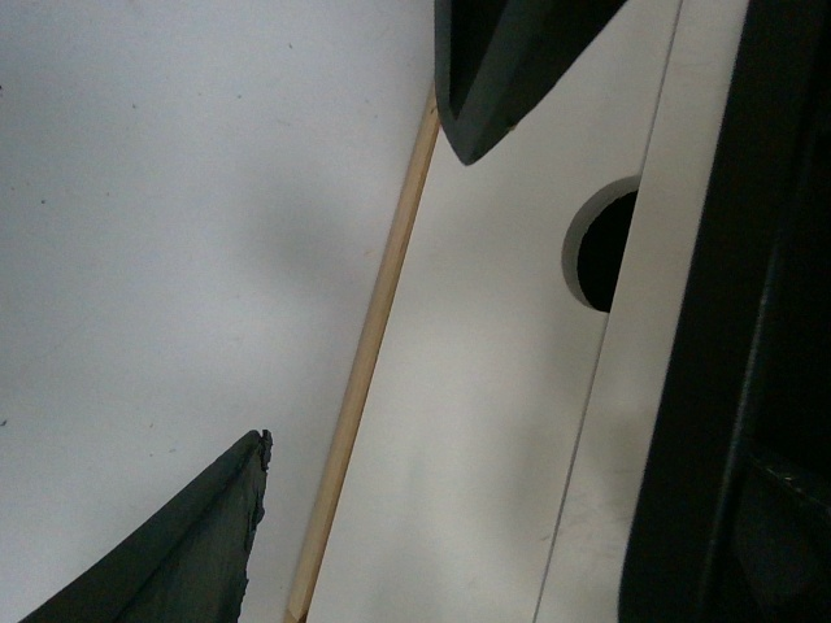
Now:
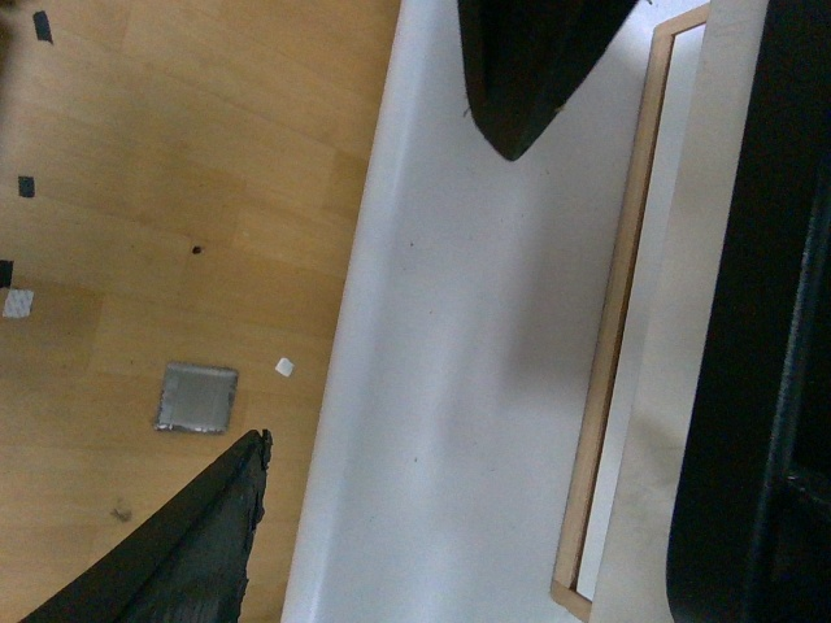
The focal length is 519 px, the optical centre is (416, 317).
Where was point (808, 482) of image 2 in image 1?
on the gripper
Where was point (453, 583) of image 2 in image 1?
out of view
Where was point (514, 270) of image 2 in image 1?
[210, 185]
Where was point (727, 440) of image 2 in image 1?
on the gripper
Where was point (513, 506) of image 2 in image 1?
hidden
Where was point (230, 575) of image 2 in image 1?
on the gripper
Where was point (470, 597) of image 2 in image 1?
out of view
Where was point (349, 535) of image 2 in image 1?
out of view
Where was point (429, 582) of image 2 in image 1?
out of view
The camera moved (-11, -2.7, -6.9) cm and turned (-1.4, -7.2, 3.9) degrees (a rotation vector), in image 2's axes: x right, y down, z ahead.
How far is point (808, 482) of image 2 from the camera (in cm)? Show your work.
Match in image 1: it moves with the camera, so can't triangulate
Depth: about 7.8 cm
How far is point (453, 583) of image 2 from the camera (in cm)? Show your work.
Match in image 1: out of view, so can't triangulate
Depth: about 26.3 cm
